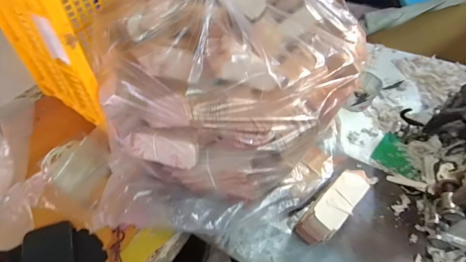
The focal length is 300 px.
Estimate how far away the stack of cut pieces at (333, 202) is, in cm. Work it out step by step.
Edge pixels: (364, 171), (305, 242)
Real size: about 13.2 cm
Apparent size = sqrt((364 - 305)^2 + (242 - 171)^2) = 92 px
Distance = focal length * real size / apparent size = 300 * 13.2 / 92 = 43.0 cm
